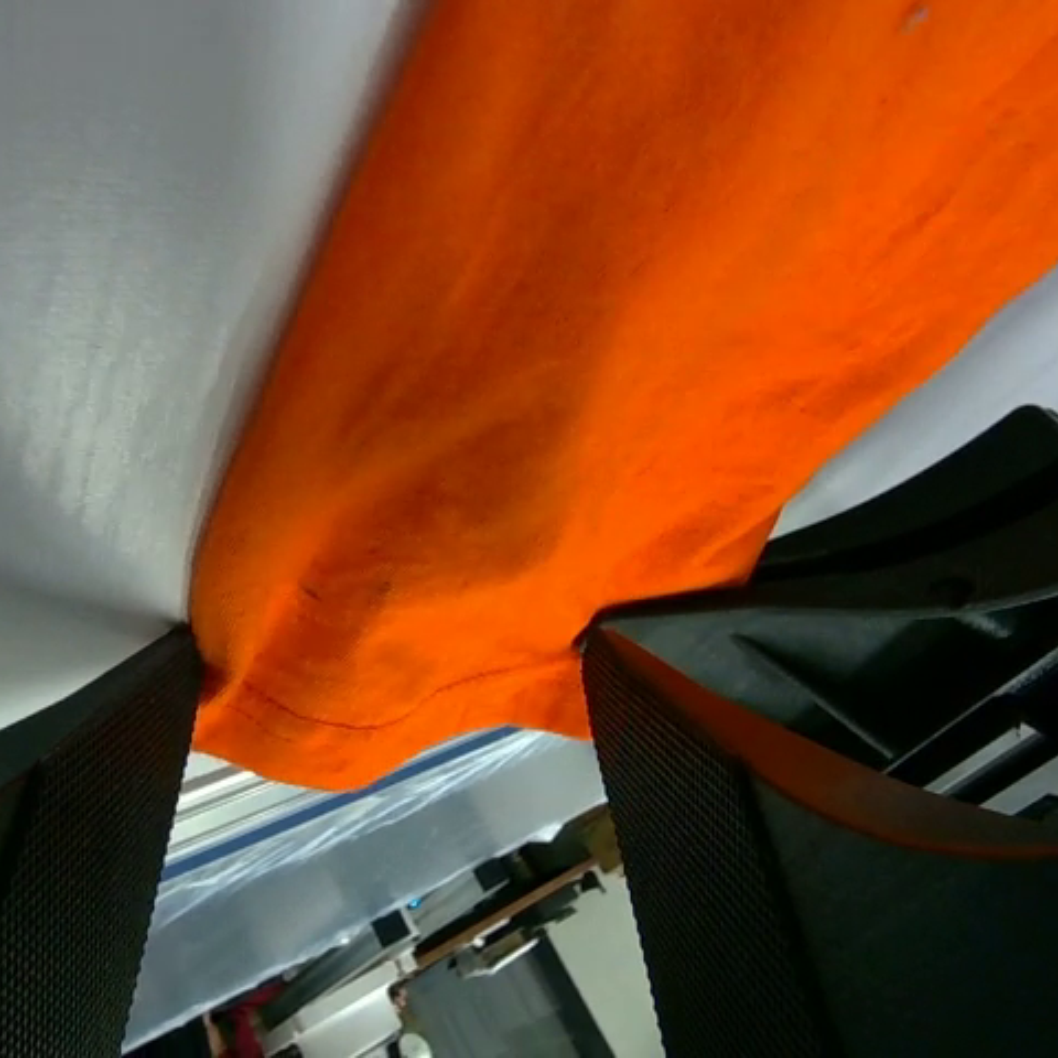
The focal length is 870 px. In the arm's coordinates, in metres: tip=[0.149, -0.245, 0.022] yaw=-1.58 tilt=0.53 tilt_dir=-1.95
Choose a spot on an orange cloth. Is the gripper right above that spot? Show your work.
Orange cloth: pixel (651, 243)
Going straight down, the gripper lands at: (385, 639)
Error right in the image ≈ 0.041 m
Error up in the image ≈ 0.065 m
Image right, in the arm's axes = (cos(yaw), sin(yaw)) = (cos(-1.58), sin(-1.58)) = (-0.009, -1.000)
Image up, in the arm's axes = (-sin(yaw), cos(yaw)) = (1.000, -0.009)
Move = error right × image right + error up × image up = 0.041 × (-0.009, -1.000) + 0.065 × (1.000, -0.009) = (0.065, -0.042) m
Target = tip + move = (0.149, -0.245) + (0.065, -0.042) = (0.214, -0.287) m
Length of the move = √(0.065² + (-0.042)²) = 0.077 m
Lined up (within 0.02 m)? 0.077 ≥ 0.02, so no
